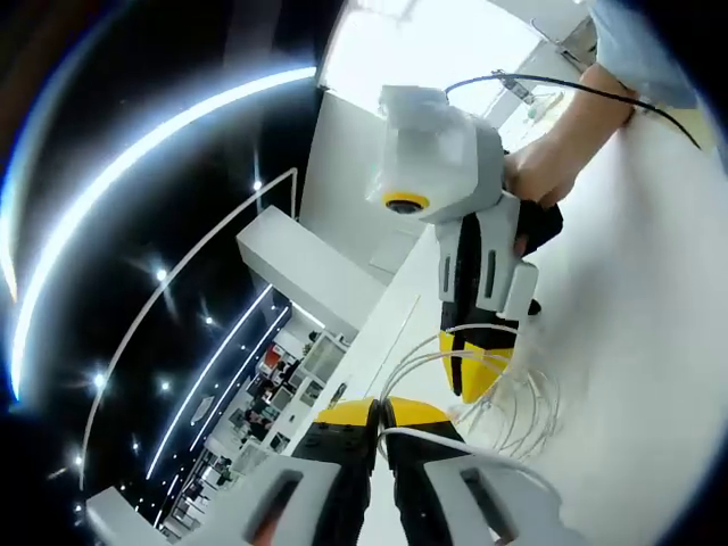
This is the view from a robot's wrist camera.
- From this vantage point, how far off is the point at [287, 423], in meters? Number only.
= 1.969
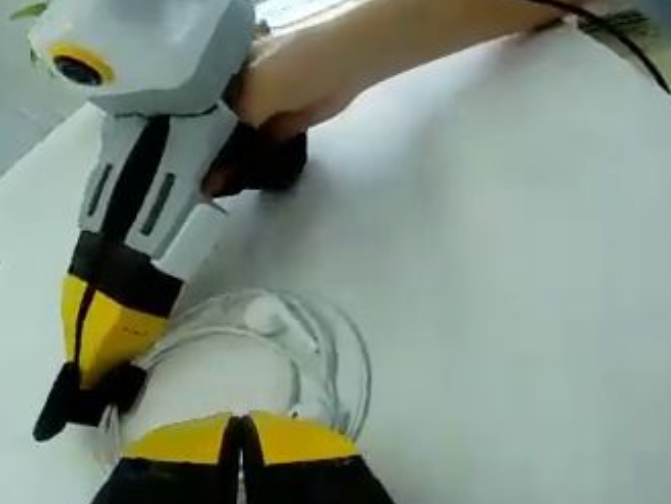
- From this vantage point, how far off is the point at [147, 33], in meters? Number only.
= 0.126
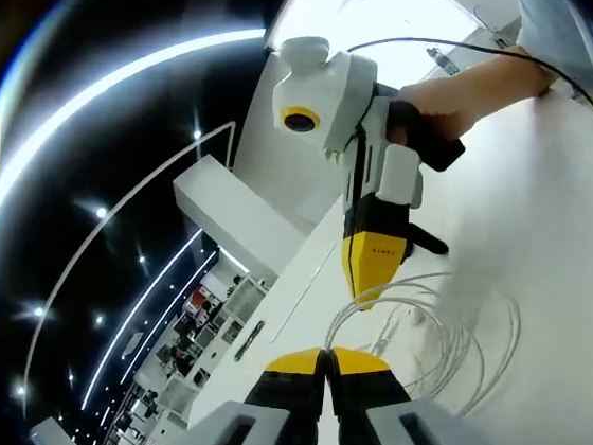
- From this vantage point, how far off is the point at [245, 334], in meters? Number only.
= 0.726
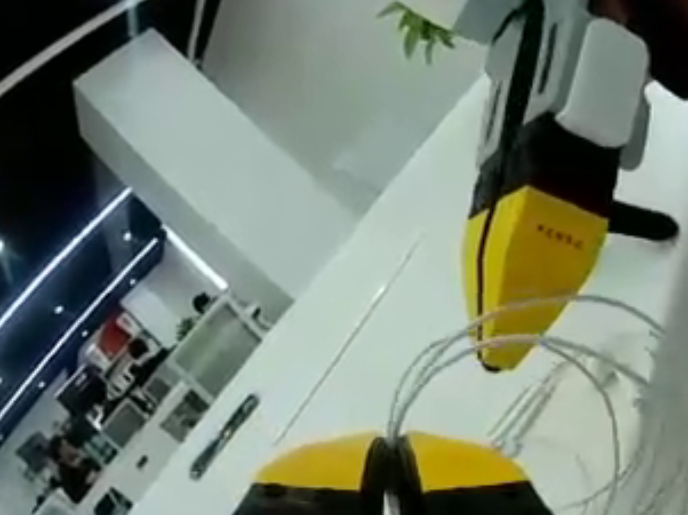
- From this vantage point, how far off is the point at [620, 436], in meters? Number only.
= 0.132
